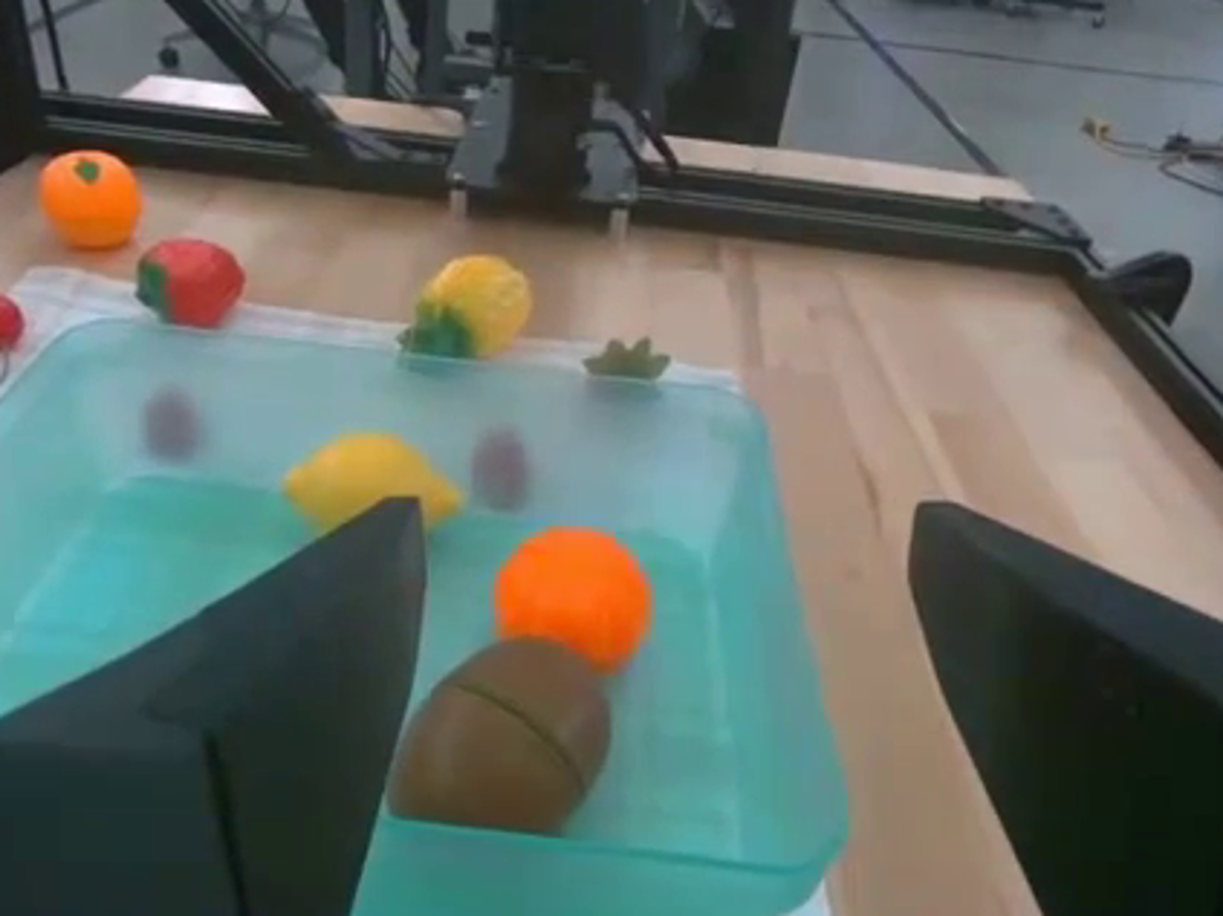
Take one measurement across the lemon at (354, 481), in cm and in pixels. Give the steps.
Real span ~ 5.6 cm
Edge pixels: (284, 484), (443, 479)
Span in the image = sqrt((443 - 284)**2 + (484 - 479)**2) = 159 px
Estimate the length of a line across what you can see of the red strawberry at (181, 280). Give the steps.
Real span ~ 4.8 cm
Edge pixels: (137, 271), (241, 292)
Span in the image = sqrt((241 - 137)**2 + (292 - 271)**2) = 106 px
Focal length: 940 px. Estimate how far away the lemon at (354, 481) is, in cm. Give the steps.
Distance = focal length * real span / span in the image = 940 * 5.6 / 159 = 33.1 cm
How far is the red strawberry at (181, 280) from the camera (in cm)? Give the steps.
Distance = focal length * real span / span in the image = 940 * 4.8 / 106 = 42.6 cm
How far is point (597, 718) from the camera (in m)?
0.254
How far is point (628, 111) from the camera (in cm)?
63.9
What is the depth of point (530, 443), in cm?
36.4
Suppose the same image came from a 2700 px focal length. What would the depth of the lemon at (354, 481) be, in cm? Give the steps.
Distance = focal length * real span / span in the image = 2700 * 5.6 / 159 = 95.1 cm
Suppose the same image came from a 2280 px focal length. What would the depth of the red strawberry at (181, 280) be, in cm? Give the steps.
Distance = focal length * real span / span in the image = 2280 * 4.8 / 106 = 103.2 cm
